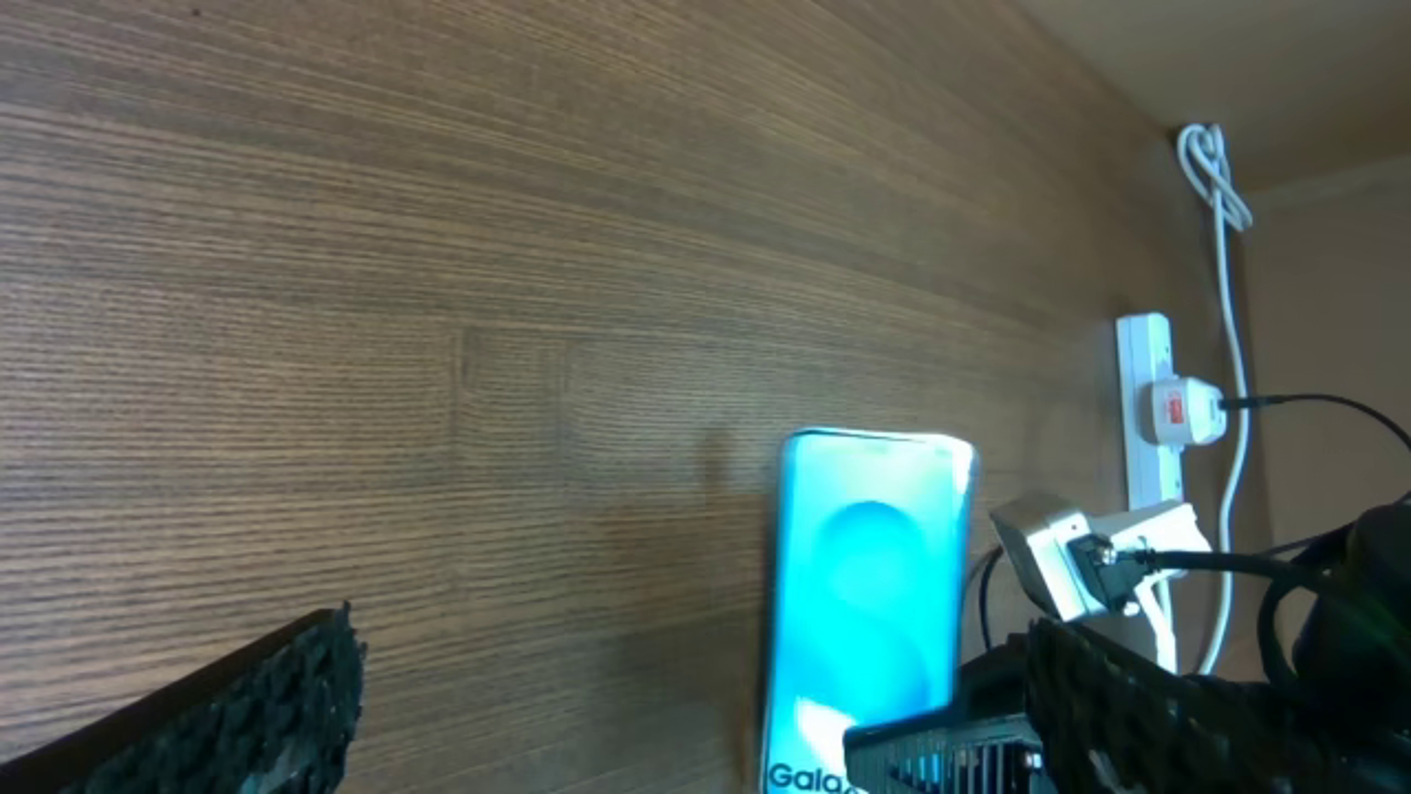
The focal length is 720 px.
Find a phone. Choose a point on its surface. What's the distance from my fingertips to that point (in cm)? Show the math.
Where the fingertips would meet: pixel (699, 652), depth ≈ 9.5 cm
Phone: pixel (874, 486), depth ≈ 25.6 cm
Ahead = object depth − fingertip depth = 25.6 − 9.5 = 16.1 cm
Right of the fingertips ≈ 6.1 cm
Down from the fingertips ≈ -0.3 cm
Distance = √(ahead² + right² + down²) = √(16.1² + 6.1² + (-0.3)²) = 17.2 cm
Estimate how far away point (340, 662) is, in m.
0.091
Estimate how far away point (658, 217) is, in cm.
27.9
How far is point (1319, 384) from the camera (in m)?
0.795
